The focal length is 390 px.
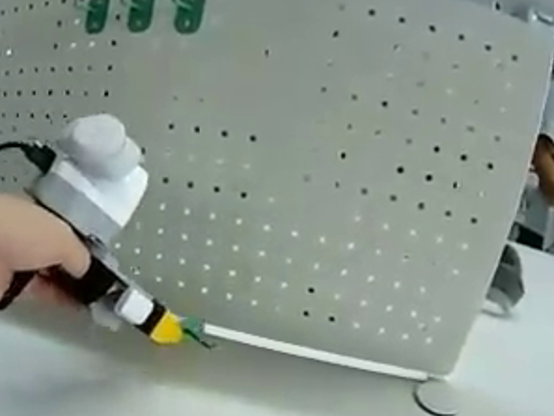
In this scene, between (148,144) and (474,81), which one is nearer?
(474,81)

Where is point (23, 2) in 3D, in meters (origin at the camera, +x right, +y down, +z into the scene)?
(-0.286, -0.252, 0.341)

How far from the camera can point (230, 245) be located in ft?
1.208

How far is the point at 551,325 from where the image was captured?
547 millimetres

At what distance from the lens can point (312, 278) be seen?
362 millimetres

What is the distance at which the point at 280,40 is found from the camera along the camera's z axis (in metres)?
0.316

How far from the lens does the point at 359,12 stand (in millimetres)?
299

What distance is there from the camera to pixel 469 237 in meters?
0.326

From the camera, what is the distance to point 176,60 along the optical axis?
1.095ft

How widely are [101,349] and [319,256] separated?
22.6 cm

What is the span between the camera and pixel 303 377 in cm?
34.8

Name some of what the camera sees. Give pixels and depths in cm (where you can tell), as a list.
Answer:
- standing plate (297, 137): 33.4 cm
- green hook (194, 336)

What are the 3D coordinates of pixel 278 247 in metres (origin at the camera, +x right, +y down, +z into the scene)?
(0.002, 0.036, 0.360)

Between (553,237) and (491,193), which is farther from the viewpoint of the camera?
(553,237)

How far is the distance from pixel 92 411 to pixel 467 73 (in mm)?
413

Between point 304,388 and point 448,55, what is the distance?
32.3 centimetres

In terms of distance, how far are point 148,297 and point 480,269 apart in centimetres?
29.0

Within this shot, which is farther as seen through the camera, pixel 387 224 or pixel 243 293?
pixel 243 293
